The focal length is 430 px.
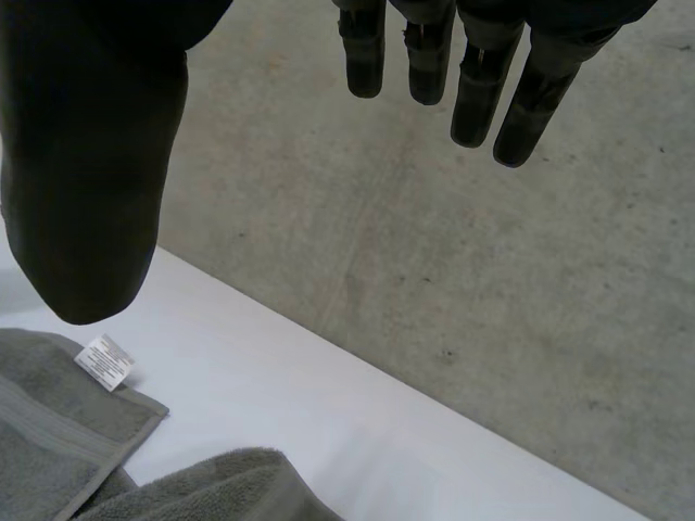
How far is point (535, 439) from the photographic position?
24.21 inches

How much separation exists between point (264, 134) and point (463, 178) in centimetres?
35.9

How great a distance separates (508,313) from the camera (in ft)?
2.03

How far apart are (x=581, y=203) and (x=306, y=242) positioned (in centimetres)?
42.3

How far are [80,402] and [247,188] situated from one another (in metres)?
0.49

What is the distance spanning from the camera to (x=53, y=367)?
37.8 centimetres

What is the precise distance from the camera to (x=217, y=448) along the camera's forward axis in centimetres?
40.9

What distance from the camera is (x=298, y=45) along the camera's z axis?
2.382 ft

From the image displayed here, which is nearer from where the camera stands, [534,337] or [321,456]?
[321,456]

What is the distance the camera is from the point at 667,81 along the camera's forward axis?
0.53 meters

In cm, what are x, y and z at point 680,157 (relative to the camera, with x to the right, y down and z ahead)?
(41.8, -12.3, 52.6)

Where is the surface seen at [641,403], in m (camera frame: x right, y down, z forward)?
(0.394, 0.194, 0.561)

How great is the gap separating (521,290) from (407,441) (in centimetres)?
26.4

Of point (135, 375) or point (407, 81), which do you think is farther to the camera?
point (407, 81)

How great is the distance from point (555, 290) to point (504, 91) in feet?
0.95

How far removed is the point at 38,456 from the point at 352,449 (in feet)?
0.98

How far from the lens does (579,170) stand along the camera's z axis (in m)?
0.57

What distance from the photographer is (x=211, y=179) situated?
81.6cm

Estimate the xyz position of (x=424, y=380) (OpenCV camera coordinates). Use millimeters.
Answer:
(127, 195, 676)

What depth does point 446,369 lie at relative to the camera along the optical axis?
0.66 meters

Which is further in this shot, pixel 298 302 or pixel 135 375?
pixel 298 302
